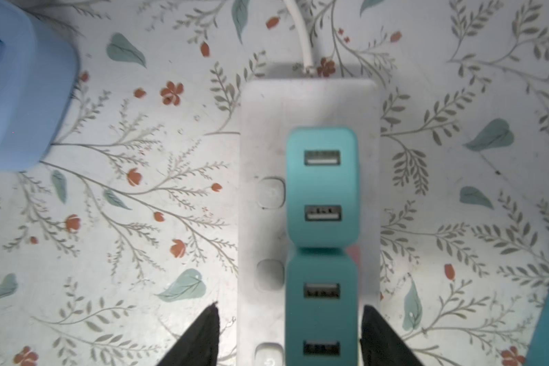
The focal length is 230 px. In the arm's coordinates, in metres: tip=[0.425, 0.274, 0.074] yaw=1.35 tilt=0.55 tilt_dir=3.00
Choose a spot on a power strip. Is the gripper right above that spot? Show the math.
Power strip: pixel (262, 129)
Spot straight below the gripper: (288, 318)
Error right in the image: about -0.015 m
Error up in the image: about 0.083 m
Image right, in the arm's axes = (cos(yaw), sin(yaw)) = (cos(1.35), sin(1.35)) = (0.219, 0.976)
Image up, in the arm's axes = (-sin(yaw), cos(yaw)) = (-0.976, 0.219)
Move = error right * image right + error up * image up = -0.015 * (0.219, 0.976) + 0.083 * (-0.976, 0.219) = (-0.084, 0.004) m
Goal = tip + move = (0.425, 0.274) + (-0.084, 0.004) = (0.341, 0.278) m
Distance to move = sqrt((-0.084)^2 + 0.004^2) = 0.084 m
Lined up (within 0.02 m)? 0.084 >= 0.02, so no
